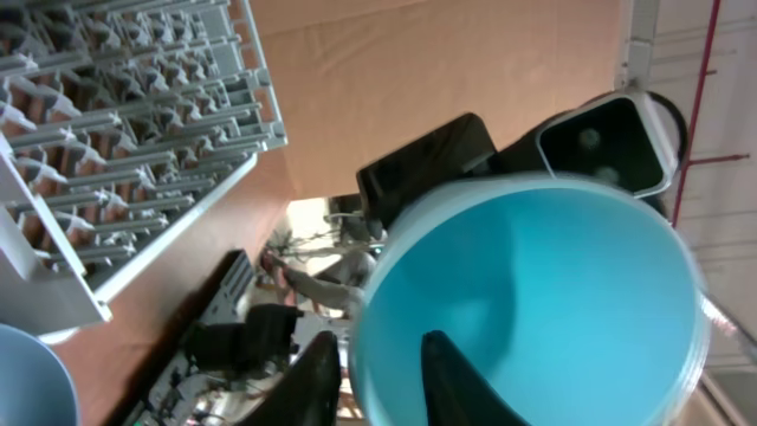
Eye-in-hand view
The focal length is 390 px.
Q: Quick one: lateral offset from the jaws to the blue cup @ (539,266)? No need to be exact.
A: right by 2 inches
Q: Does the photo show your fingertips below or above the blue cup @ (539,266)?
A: below
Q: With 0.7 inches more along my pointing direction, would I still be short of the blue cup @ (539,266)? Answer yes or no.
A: yes
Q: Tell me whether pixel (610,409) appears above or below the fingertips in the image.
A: below
